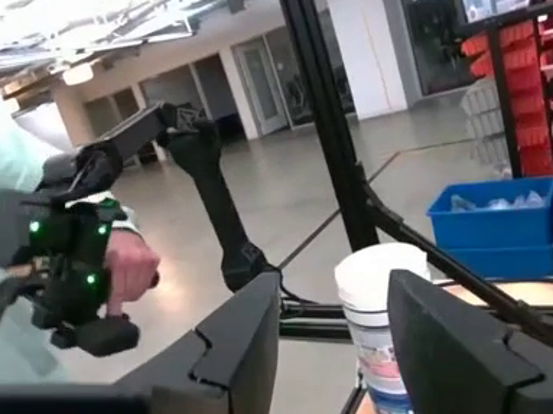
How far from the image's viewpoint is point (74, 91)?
576.3 centimetres

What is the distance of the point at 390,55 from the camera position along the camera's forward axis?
554.0 cm

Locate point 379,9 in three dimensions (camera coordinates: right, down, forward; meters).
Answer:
(1.201, -2.311, 5.426)

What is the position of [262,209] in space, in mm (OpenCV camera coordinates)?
(-132, 28, 4381)

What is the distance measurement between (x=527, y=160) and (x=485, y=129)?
27.5 centimetres

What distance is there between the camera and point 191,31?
18.937 feet

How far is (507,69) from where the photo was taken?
231.6 cm

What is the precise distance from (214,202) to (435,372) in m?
0.734

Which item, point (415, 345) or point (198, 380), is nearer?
point (198, 380)

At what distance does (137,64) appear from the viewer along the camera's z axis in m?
5.812

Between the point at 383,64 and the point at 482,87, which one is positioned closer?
the point at 482,87

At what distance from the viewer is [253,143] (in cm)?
634.6

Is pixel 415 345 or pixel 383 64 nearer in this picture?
pixel 415 345

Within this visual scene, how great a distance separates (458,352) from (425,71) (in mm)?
6102

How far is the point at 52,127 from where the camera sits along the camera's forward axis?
5.588 meters

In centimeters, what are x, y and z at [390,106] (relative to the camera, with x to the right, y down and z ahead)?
(141.3, -124.8, 574.8)

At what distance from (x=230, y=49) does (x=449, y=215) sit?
4.396 meters

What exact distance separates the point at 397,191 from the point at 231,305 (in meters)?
3.823

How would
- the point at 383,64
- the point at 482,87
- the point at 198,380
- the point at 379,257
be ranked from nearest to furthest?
the point at 198,380, the point at 379,257, the point at 482,87, the point at 383,64

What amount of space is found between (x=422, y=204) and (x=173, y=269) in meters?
1.980

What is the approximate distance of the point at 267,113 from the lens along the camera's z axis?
6.083 meters

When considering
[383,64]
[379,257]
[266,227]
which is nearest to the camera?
[379,257]

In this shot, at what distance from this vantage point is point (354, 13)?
18.232 feet
